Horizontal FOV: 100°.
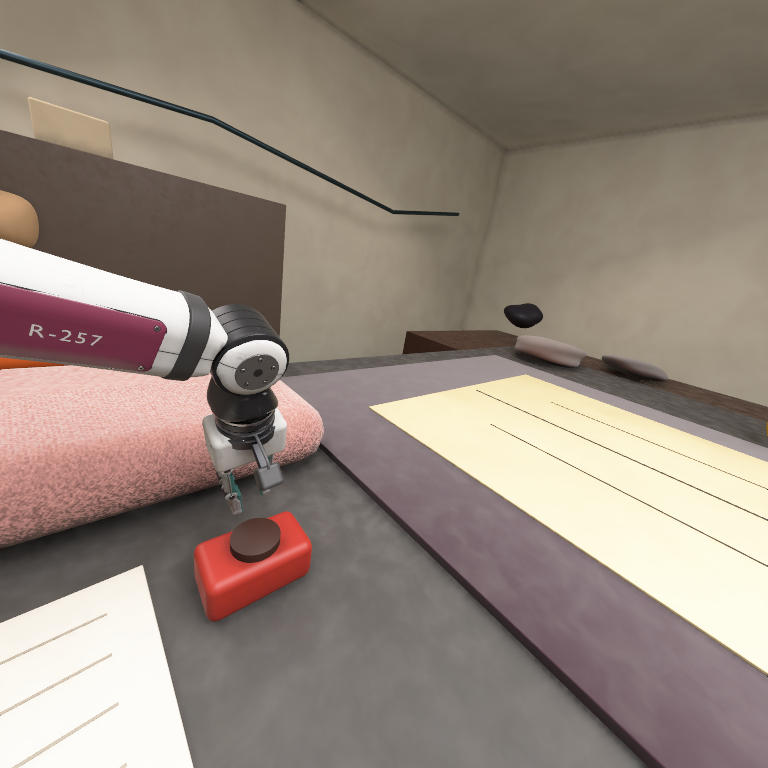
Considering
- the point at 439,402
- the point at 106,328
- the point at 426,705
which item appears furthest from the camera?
the point at 439,402

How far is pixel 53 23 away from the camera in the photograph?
1434 millimetres

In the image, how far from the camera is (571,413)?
1.171 meters

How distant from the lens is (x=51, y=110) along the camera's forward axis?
105.9 cm

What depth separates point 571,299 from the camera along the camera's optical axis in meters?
3.287

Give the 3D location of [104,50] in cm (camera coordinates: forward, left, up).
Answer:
(155.2, 134.5, 160.5)

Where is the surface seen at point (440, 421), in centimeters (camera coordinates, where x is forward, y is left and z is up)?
(92.8, -16.3, -10.8)

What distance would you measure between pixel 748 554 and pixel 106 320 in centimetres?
101.1

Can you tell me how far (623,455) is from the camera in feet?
2.984

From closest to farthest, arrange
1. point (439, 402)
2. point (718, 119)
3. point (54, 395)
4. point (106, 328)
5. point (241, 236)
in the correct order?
point (106, 328)
point (54, 395)
point (439, 402)
point (241, 236)
point (718, 119)

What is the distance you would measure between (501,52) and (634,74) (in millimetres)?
870

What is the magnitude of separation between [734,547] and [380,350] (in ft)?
9.896

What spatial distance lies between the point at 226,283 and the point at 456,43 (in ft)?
7.139

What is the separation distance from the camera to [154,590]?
0.397 metres

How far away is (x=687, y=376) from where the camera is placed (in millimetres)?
2702

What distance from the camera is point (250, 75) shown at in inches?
76.27

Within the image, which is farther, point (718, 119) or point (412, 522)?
point (718, 119)

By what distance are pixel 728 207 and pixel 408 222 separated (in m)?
2.459

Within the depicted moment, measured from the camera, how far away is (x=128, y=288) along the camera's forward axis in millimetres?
220

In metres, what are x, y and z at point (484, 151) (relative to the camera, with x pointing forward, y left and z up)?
(3.397, -1.059, 2.449)

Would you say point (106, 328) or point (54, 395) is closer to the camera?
point (106, 328)

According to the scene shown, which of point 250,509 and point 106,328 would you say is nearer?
point 106,328

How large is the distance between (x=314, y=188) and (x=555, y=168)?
2.511 m
